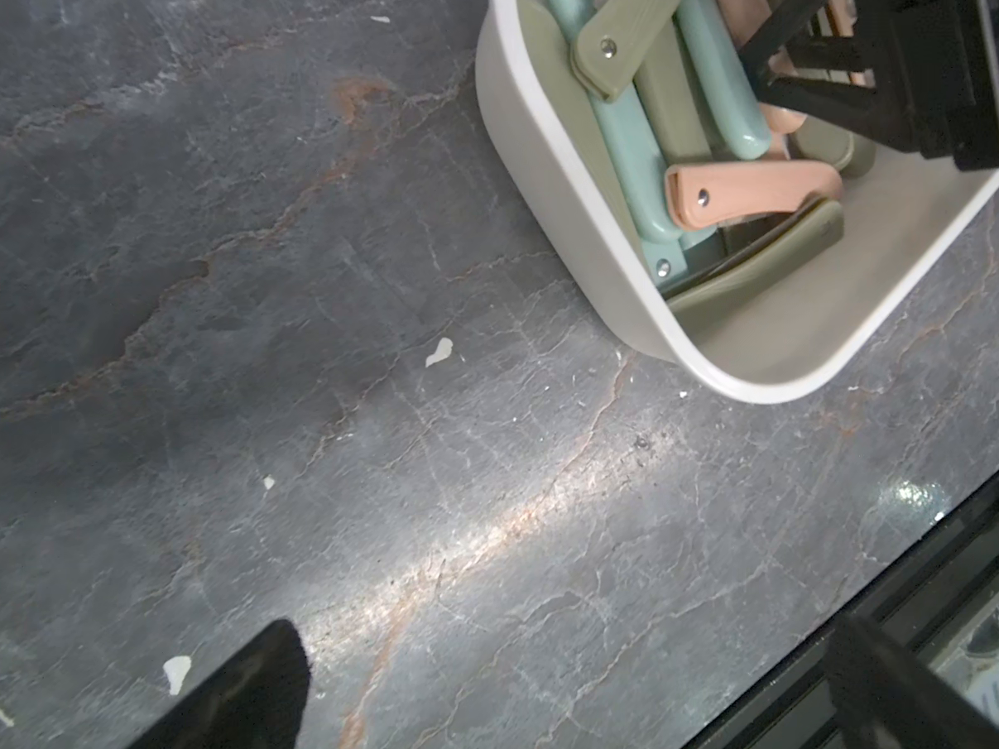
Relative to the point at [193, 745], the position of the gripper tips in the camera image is higher.
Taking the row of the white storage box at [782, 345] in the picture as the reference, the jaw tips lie below it.
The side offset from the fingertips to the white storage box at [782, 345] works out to 7.5 cm right.
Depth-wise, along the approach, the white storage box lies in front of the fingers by 10.6 cm.
